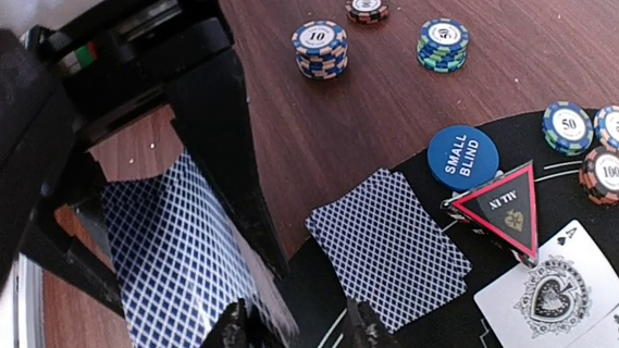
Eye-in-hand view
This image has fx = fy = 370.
### Does the hand's line of travel pass the red triangle marker seen at (502,206) at a distance of 0.05 metres or less? Answer yes or no.
no

### Which direction along each gripper axis, and how far, to get the fingertips on the card seen at (539,309) (meters)?
The move is 0.133 metres to the right, 0.070 metres down and 0.037 metres forward.

### How far must I push the gripper forward so the fingertips line up with the red triangle marker seen at (502,206) (meters)?
0.090 metres or so.

